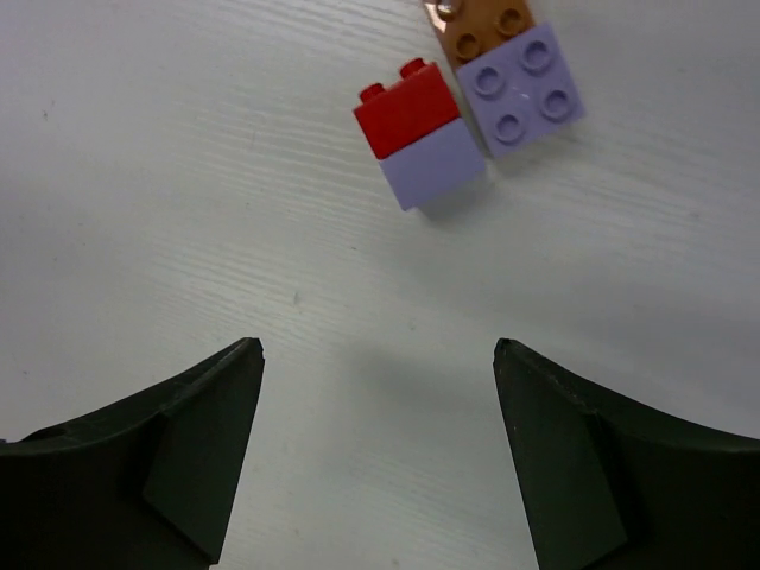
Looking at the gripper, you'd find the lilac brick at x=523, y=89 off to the right in this shot.
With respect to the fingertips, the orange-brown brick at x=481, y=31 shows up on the right side of the frame.
